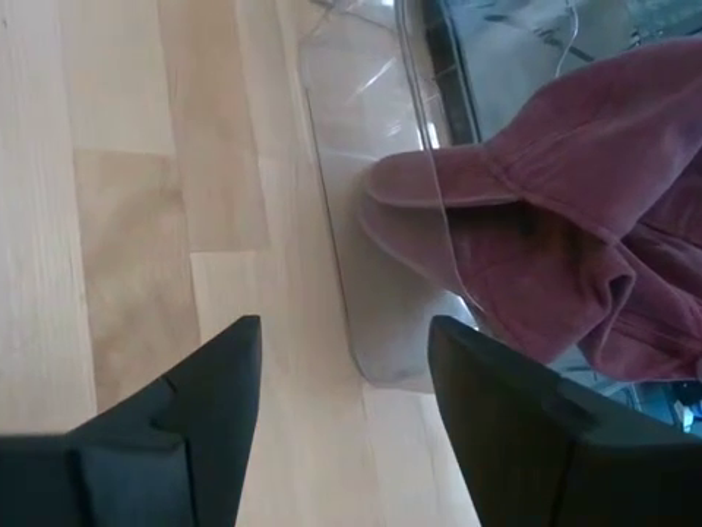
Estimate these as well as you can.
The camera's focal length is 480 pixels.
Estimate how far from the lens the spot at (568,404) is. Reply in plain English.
In this image, the depth of the spot at (568,404) is roughly 7.0 centimeters.
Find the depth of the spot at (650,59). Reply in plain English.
Looking through the camera, the spot at (650,59) is about 18.0 centimeters away.
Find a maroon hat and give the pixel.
(585,251)
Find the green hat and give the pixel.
There isn't a green hat in this view.
